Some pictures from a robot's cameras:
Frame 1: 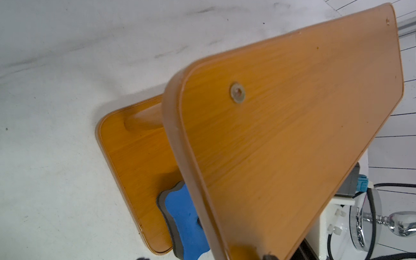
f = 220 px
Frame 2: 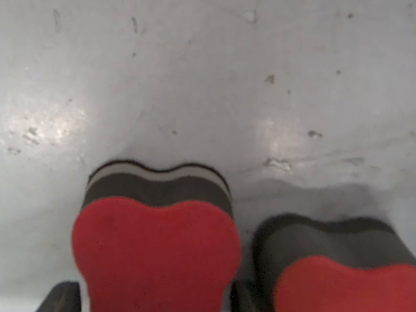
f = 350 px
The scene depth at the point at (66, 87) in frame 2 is 8.3 cm.
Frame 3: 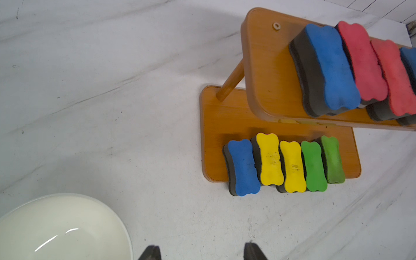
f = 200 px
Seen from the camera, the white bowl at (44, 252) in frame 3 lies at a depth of 18.9 cm.
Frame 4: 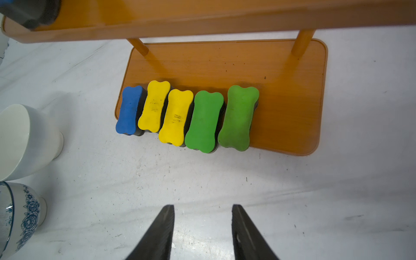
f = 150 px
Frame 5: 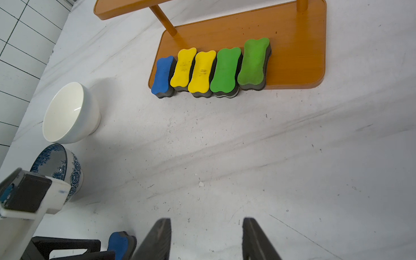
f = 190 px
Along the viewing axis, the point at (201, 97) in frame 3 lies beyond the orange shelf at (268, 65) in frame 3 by 12.6 cm.
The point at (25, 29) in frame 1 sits 16.0 cm from the camera.
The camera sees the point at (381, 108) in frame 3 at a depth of 18.7 cm.
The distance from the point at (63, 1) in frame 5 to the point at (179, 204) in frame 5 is 85.4 cm.
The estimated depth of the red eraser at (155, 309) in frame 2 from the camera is 8.6 cm.
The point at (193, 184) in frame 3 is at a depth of 26.3 cm.
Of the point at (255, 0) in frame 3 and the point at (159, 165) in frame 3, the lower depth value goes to the point at (159, 165) in frame 3.
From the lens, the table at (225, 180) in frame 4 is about 19.0 cm away.
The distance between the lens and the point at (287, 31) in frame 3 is 18.6 cm.
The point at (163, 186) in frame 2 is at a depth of 8.8 cm.
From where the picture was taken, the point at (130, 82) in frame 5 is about 41.0 cm away.
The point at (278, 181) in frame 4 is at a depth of 17.3 cm.
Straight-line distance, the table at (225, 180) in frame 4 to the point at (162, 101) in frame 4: 13.2 cm.
